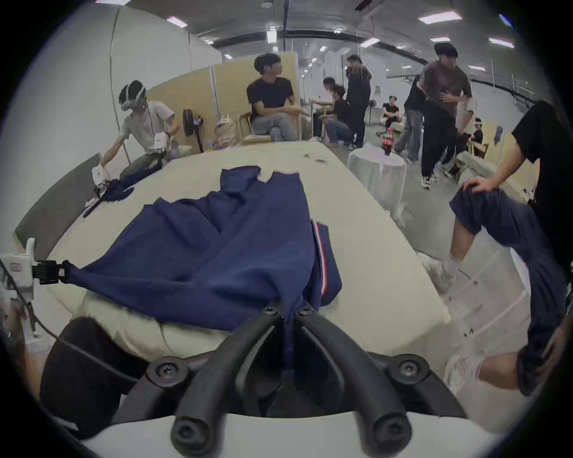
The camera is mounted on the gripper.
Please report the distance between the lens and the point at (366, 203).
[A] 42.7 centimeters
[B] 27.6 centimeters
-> [A] 42.7 centimeters
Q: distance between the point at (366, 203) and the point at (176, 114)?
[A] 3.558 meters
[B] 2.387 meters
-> [B] 2.387 meters
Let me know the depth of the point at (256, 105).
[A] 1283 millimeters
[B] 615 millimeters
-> [A] 1283 millimeters
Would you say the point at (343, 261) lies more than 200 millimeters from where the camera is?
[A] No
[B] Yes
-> [B] Yes
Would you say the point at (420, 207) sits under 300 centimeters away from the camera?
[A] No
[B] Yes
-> [B] Yes
